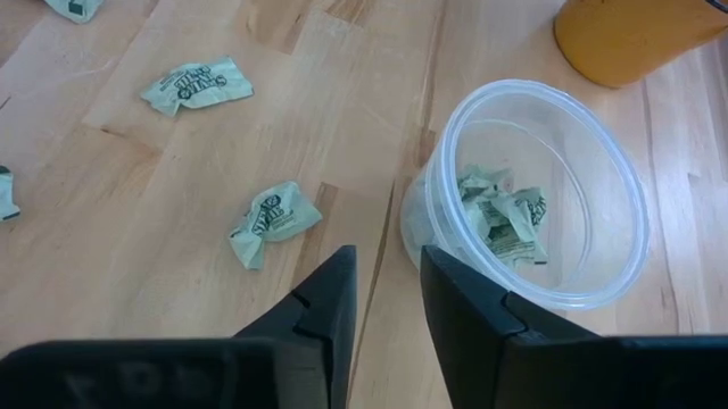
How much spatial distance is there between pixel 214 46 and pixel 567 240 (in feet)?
0.781

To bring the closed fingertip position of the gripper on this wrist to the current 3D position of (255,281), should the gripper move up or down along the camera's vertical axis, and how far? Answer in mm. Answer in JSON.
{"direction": "down", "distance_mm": 23}

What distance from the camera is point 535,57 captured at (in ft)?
1.037

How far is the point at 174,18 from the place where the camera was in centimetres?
22.8

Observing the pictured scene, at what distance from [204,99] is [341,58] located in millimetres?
97

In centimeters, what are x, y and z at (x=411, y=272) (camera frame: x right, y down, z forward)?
(2.9, 4.1, 21.9)

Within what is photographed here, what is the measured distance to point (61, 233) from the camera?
174 millimetres

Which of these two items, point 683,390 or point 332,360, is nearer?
point 683,390

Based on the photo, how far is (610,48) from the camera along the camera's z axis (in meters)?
0.296

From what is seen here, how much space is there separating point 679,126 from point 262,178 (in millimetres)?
382

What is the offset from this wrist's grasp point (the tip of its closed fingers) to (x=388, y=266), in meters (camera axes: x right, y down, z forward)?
(0.005, 0.019, 0.107)

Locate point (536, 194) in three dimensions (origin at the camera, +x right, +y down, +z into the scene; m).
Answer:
(0.092, -0.004, 0.195)

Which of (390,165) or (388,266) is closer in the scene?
(388,266)

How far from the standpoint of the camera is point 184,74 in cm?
21.1

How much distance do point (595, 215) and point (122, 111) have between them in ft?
0.840

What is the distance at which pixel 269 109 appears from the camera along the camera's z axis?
0.743 feet

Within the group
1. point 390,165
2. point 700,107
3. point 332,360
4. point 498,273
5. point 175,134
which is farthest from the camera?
point 700,107

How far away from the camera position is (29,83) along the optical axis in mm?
192

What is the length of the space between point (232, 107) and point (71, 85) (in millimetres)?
83

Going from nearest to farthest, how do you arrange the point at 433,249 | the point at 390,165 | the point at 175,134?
the point at 433,249 → the point at 175,134 → the point at 390,165

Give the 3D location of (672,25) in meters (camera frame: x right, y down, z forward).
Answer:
(0.223, -0.126, 0.263)

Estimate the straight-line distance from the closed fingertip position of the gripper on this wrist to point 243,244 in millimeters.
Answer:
101

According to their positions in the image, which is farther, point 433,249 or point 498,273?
point 498,273

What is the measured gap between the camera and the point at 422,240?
19.0 centimetres

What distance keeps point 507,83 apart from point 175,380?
0.177m

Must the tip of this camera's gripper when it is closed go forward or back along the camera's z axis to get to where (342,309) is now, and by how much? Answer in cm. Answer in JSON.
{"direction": "back", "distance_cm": 3.5}

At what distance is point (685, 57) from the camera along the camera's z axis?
386mm
